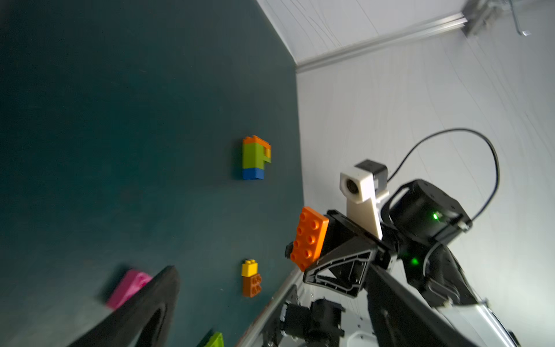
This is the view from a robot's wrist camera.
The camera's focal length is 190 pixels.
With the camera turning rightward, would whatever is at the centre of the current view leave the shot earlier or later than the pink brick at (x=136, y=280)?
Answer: later
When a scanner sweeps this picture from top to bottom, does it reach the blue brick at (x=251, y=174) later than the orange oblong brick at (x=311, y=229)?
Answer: no
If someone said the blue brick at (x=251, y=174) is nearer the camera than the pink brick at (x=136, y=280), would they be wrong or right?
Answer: wrong
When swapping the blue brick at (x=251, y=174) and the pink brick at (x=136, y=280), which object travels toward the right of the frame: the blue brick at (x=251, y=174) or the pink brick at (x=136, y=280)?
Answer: the pink brick
